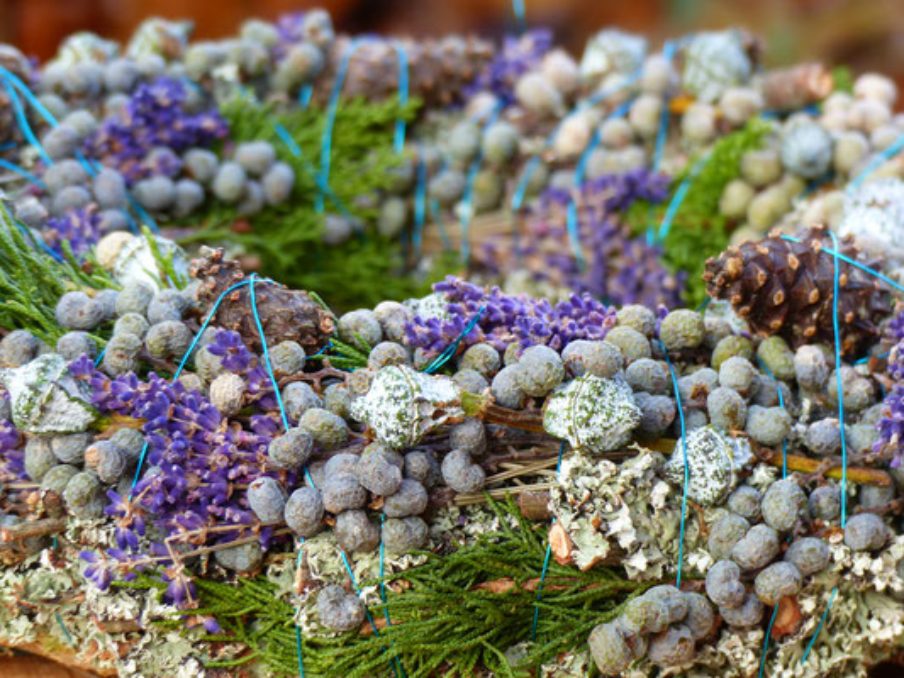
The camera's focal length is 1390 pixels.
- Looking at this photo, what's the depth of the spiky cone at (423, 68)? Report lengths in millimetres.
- 437 mm
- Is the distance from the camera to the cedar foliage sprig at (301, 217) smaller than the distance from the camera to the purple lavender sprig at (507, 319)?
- no
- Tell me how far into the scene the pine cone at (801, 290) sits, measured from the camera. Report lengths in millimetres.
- 316 mm
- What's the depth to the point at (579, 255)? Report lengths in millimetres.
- 420 mm
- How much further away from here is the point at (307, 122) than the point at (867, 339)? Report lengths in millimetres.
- 101 mm
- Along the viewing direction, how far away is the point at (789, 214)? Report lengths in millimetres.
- 387 mm
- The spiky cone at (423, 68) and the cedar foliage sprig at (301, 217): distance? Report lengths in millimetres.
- 71 mm
